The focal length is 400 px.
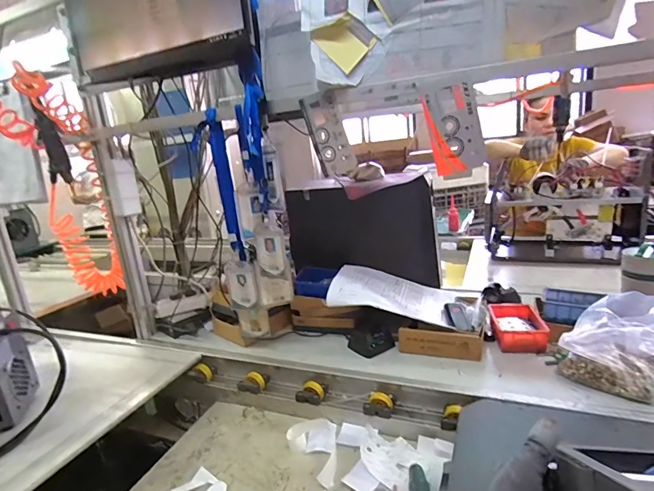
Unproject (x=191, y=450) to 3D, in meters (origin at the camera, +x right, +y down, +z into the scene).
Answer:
(-0.265, 0.402, 0.781)

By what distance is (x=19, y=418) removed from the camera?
2.528ft

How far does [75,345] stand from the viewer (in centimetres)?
110.1

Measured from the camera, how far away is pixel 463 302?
98.1cm

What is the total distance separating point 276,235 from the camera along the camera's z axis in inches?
31.29

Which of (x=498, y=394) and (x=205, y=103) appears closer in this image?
(x=498, y=394)

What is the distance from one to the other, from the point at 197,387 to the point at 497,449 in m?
0.638

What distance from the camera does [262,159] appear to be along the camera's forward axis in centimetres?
75.7

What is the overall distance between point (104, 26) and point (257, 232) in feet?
1.625

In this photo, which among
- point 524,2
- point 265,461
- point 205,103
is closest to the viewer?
point 524,2

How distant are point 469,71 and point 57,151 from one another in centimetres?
91.2

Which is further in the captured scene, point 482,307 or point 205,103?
point 205,103

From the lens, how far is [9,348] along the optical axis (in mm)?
777

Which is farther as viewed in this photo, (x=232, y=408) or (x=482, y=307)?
(x=482, y=307)

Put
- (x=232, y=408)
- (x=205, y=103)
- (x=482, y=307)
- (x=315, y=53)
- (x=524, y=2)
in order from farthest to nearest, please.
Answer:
(x=205, y=103) > (x=482, y=307) > (x=232, y=408) > (x=315, y=53) > (x=524, y=2)

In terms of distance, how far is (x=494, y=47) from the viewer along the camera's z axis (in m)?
0.583

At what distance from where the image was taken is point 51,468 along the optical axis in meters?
0.638

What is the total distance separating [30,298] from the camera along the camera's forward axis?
1.680 m

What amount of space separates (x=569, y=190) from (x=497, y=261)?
33.8cm

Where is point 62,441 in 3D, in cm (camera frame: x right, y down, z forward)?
(-47.5, 35.1, 71.7)

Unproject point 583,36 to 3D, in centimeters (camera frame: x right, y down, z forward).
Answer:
(35.2, -28.7, 54.7)

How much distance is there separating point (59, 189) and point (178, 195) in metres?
0.327

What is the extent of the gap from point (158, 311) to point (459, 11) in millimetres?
959
